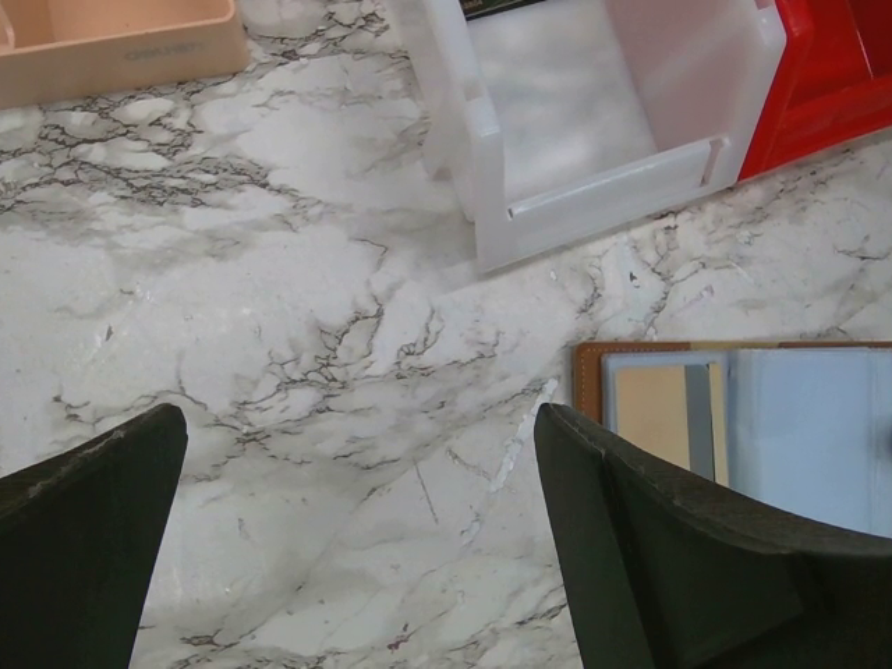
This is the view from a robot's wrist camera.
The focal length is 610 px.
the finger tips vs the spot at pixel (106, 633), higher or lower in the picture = higher
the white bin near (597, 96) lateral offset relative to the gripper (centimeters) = right 10.6
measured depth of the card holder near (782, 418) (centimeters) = 28.0
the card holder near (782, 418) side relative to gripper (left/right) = right
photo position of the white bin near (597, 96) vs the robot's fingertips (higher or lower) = higher
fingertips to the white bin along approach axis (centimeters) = 18.9
